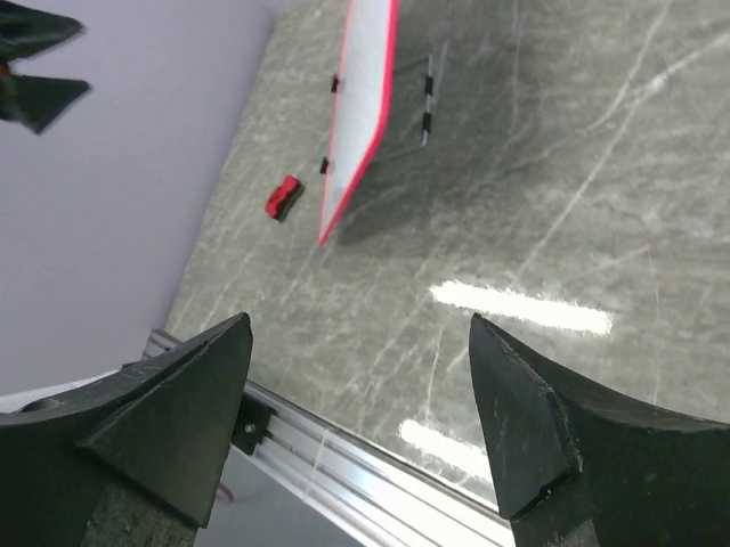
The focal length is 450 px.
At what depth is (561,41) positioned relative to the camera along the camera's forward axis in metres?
0.51

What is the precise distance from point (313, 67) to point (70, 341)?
2.093ft

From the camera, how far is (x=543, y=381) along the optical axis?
8.9 centimetres

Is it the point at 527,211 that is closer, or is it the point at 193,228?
the point at 527,211

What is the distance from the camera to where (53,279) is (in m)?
0.73

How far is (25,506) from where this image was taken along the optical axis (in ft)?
0.19

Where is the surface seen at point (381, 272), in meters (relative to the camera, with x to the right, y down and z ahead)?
(0.009, 0.002, 0.569)

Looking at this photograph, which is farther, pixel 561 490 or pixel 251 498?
pixel 251 498

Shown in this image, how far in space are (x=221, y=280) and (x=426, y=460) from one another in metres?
0.48

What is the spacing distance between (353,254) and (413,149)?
0.529 feet

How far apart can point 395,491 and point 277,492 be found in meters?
0.18

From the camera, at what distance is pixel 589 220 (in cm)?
43.3

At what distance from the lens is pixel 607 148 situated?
442 mm

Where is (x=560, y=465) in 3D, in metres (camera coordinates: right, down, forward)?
(0.031, 0.032, 0.074)

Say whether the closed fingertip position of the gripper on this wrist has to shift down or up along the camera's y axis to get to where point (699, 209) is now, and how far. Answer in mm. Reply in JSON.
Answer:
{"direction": "up", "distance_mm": 72}

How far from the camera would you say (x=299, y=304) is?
2.112 ft

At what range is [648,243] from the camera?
39.6 cm

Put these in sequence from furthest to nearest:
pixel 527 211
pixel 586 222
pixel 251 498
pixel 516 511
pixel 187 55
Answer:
pixel 187 55
pixel 251 498
pixel 527 211
pixel 586 222
pixel 516 511

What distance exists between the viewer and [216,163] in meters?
0.91

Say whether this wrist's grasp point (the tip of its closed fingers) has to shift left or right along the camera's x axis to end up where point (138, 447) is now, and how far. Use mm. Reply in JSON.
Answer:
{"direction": "left", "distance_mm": 37}

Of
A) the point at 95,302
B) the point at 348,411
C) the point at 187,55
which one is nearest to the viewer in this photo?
the point at 348,411

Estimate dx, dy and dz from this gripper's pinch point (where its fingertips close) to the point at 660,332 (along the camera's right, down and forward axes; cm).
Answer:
(24.5, 3.2, 22.2)

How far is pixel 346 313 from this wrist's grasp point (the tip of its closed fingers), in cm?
43.8

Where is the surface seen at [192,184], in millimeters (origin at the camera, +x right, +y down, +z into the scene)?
(-357, -171, 877)

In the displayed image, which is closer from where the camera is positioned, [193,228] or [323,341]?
[323,341]

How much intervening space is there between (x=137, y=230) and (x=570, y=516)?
2.899 feet
